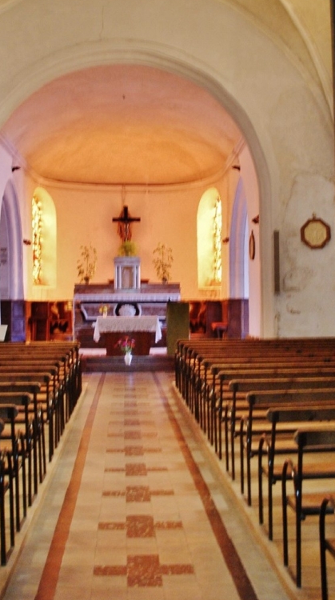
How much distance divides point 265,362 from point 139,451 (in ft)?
5.35

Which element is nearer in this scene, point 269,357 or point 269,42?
point 269,357

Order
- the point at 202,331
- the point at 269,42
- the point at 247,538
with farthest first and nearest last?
the point at 202,331, the point at 269,42, the point at 247,538

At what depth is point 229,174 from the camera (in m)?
21.1

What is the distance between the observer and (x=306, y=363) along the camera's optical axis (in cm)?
842

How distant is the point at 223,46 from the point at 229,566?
1142cm

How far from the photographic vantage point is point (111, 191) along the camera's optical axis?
24.8 m

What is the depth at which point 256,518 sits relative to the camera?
5.67 meters

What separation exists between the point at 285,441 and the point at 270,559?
5.24ft

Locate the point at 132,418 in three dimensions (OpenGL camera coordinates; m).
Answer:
(-0.45, -1.51, -10.73)

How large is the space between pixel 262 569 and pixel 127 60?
11531 mm

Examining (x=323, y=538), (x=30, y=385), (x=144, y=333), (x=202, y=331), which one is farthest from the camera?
(x=202, y=331)

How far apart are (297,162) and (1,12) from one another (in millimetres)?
5867

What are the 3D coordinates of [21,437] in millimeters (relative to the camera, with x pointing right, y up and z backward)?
(-995, -929, -5716)

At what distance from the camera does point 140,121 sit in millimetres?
21138

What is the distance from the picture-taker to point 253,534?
17.7 ft

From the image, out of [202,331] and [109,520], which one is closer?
[109,520]

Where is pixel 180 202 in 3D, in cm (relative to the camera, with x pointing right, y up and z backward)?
(39, 296, -2496)

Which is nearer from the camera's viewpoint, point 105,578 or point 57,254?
point 105,578

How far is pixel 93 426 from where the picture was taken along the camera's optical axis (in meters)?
10.1

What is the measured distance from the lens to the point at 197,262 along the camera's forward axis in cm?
2464

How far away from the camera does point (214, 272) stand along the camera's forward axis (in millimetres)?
24044

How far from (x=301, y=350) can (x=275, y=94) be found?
5.74 meters
